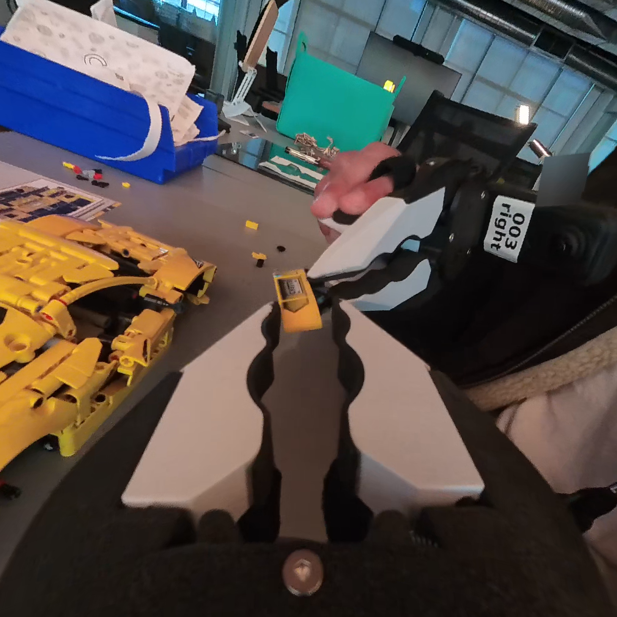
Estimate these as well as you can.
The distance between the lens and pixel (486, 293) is 31.3 centimeters.
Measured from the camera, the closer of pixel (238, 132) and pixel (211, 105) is pixel (211, 105).
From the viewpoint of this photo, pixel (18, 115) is 48.1 centimeters away.
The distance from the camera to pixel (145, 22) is 456.0 centimeters.
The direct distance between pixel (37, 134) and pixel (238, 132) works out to 68.1 centimeters.
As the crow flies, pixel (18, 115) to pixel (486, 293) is 62.4 centimeters.
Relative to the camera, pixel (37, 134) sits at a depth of 49.2 centimeters.
